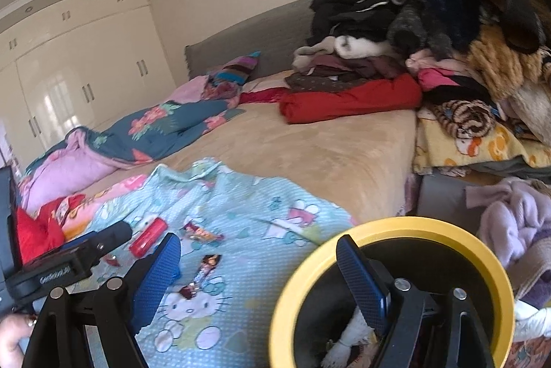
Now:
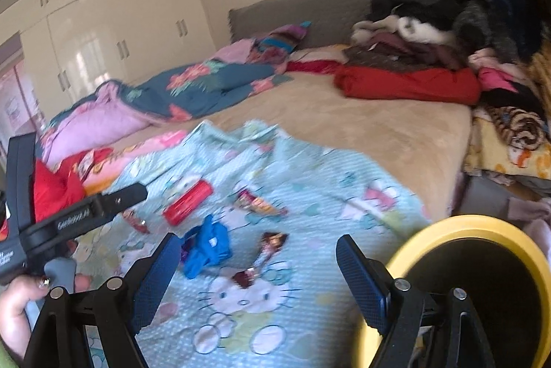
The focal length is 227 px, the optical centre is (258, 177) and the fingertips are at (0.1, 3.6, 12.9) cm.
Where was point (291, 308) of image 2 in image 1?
[224, 312]
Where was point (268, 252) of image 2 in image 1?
[206, 270]
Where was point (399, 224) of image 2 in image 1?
[317, 237]
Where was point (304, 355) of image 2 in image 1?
[239, 349]
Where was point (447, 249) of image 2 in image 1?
[370, 251]
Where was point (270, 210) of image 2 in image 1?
[210, 237]
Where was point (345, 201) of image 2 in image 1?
[270, 223]
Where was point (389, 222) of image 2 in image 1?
[308, 236]
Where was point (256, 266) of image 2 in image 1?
[196, 281]
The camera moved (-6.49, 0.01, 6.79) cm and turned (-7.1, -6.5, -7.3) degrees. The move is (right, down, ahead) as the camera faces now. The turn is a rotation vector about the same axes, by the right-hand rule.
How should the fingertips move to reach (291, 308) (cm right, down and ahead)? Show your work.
Same point in image 1: (224, 312)
Lens distortion: too large to triangulate
Estimated depth ≈ 19.9 cm
Right of the camera ≈ 3.3 cm
Down from the camera ≈ 13.1 cm
Offset = (right, down, depth) - fingertips = (3.3, 13.1, 19.9) - (0.1, 3.6, 12.9) = (3.2, 9.5, 7.0) cm
Is that point where the fingertips would close? no
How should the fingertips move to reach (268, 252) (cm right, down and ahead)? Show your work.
Same point in image 1: (206, 270)
Lens distortion: too large to triangulate
Estimated depth ≈ 25.0 cm
Right of the camera ≈ 1.1 cm
Down from the camera ≈ 8.5 cm
Offset = (right, down, depth) - fingertips = (1.1, 8.5, 25.0) - (0.1, 3.6, 12.9) = (1.0, 4.9, 12.1) cm
Is that point where the fingertips would close? no
